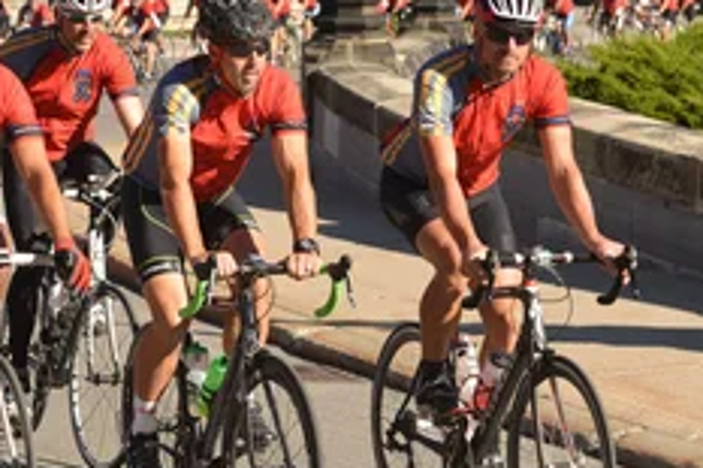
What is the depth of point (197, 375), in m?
10.66
